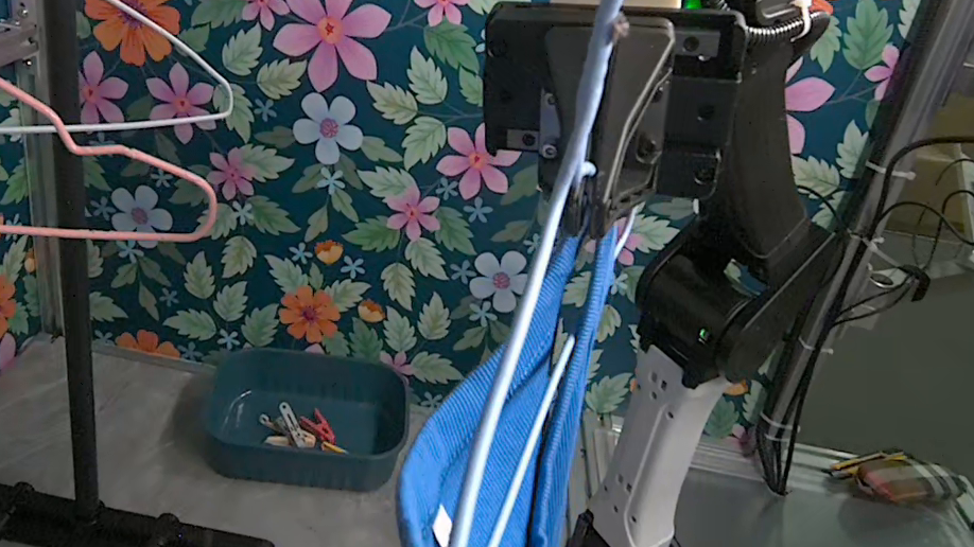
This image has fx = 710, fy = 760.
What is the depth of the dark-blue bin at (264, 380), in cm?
94.5
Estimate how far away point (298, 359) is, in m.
0.974
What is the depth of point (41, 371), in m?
0.972
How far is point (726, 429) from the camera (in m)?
1.046
